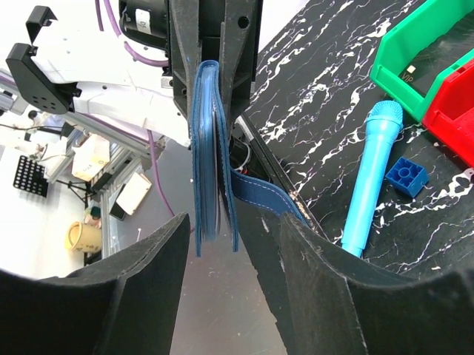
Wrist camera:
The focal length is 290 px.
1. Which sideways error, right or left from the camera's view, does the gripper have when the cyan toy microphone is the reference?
left
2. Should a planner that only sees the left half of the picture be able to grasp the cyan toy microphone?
no
